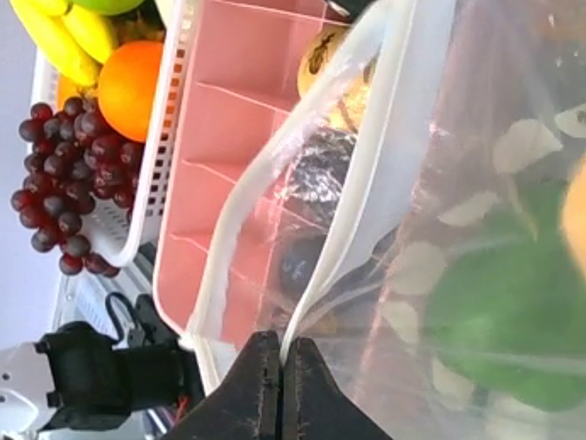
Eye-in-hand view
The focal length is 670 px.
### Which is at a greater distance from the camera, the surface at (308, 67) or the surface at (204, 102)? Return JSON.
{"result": "surface at (204, 102)"}

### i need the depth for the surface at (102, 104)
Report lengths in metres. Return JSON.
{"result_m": 0.514}

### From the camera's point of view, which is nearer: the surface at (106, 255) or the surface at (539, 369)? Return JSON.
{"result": "surface at (539, 369)"}

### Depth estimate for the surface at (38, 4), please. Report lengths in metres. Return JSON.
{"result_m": 0.533}

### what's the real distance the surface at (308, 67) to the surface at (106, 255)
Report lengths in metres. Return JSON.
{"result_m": 0.267}

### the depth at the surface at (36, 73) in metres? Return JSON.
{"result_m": 0.682}

